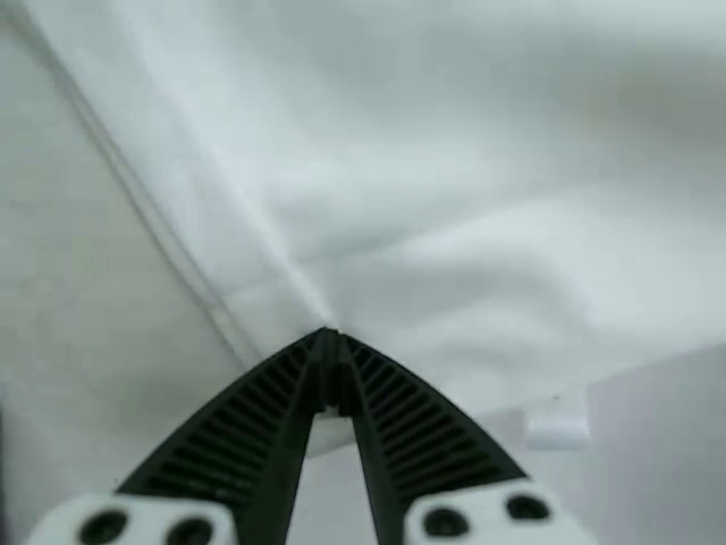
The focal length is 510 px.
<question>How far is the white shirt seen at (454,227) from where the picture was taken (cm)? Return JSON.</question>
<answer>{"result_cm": 11.6}</answer>
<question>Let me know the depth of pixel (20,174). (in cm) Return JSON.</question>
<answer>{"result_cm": 11.7}</answer>
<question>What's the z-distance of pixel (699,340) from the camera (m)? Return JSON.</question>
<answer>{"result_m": 0.117}</answer>
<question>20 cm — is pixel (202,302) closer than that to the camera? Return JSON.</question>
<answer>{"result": true}</answer>
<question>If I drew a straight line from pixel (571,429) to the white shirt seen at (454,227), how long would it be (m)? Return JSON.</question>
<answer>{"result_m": 0.058}</answer>
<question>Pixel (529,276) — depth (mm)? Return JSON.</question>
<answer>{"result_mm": 117}</answer>
